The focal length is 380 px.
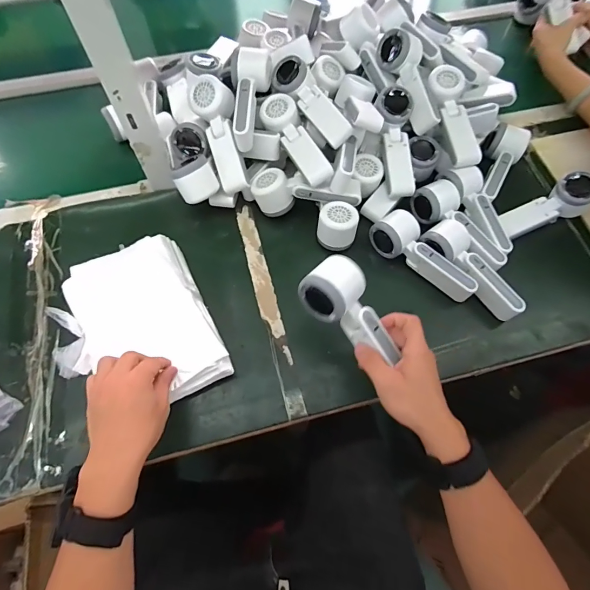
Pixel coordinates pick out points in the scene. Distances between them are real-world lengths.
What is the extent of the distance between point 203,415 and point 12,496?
23.0 centimetres

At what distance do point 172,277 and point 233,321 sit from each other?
103 millimetres

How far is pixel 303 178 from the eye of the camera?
56.0 cm

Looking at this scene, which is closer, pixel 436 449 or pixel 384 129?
pixel 436 449

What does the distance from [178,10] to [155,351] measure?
1028 mm

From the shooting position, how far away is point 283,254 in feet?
1.922

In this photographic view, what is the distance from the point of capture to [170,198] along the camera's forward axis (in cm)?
61.1

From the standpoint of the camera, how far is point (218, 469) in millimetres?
1057

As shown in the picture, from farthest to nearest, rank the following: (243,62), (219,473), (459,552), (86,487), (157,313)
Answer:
1. (219,473)
2. (243,62)
3. (157,313)
4. (459,552)
5. (86,487)

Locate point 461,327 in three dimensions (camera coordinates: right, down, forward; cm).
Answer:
(24.4, 4.7, 55.4)

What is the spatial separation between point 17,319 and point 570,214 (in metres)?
0.853

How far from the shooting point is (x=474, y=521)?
389mm

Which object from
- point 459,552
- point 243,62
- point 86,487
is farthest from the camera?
point 243,62

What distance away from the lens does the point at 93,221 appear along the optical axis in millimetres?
586

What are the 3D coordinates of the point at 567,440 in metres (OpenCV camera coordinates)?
(0.464, 0.248, 0.643)

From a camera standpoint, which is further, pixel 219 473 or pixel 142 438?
pixel 219 473

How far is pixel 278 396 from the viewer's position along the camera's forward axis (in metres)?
0.491

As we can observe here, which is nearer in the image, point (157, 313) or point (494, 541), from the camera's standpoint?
point (494, 541)

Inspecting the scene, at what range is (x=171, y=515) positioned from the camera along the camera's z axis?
2.183 ft

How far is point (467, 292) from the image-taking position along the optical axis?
539 millimetres

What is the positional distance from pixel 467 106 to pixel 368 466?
61.6 cm

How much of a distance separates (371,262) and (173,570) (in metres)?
0.597

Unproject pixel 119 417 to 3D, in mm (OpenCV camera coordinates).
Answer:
(-169, 118, 363)
